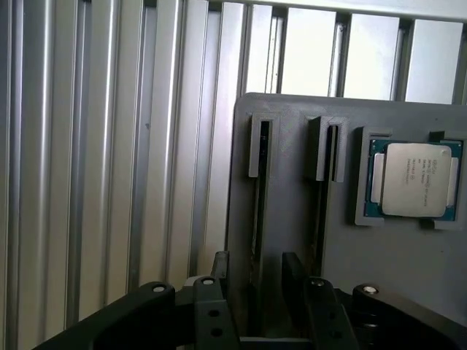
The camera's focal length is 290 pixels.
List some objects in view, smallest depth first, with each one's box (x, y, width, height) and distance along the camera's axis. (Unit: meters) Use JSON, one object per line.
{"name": "gray plastic tray", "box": [228, 94, 239, 242], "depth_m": 0.152}
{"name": "silver computer processor", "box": [381, 143, 71, 74], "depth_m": 0.162}

